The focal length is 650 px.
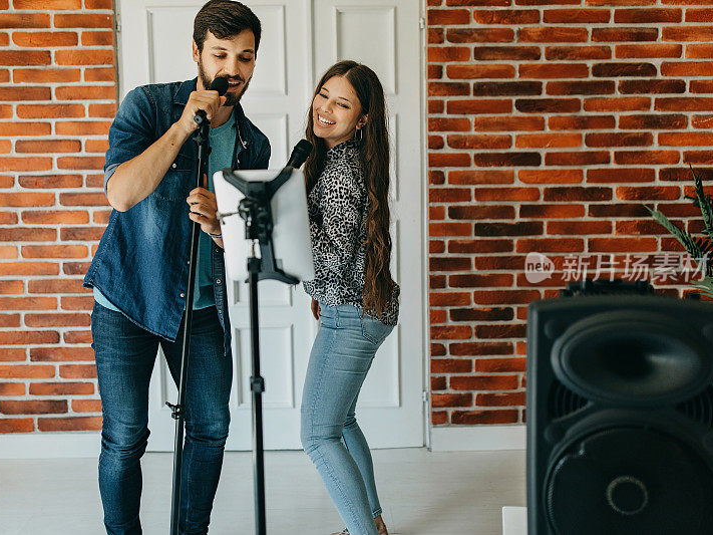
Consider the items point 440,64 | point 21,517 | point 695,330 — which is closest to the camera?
point 695,330

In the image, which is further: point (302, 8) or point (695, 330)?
point (302, 8)

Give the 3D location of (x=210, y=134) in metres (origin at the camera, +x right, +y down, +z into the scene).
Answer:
(-0.42, -0.39, 1.86)

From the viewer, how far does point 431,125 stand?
2.77 metres

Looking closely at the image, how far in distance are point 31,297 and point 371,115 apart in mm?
1822

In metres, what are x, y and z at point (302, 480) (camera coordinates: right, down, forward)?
(-0.22, 0.87, 2.64)

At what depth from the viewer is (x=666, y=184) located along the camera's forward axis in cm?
283

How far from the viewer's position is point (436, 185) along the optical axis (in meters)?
2.80

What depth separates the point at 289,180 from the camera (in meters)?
1.27

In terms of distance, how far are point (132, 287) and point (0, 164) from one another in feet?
4.73

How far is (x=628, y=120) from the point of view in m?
2.79

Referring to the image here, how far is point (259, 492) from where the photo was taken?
51.9 inches

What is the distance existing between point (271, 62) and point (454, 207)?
101 centimetres

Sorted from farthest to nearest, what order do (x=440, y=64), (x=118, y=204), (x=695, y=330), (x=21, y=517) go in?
(x=440, y=64) > (x=21, y=517) > (x=118, y=204) > (x=695, y=330)

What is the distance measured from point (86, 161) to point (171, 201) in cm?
120

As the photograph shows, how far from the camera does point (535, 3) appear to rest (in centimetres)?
272

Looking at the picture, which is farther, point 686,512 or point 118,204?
point 118,204

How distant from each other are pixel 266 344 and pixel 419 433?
809mm

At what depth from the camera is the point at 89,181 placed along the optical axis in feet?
9.01

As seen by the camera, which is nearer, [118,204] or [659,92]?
[118,204]

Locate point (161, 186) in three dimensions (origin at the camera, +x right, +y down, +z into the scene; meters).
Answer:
(-0.53, -0.22, 1.76)

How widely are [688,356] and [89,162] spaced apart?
256cm

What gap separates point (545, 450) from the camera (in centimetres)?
81
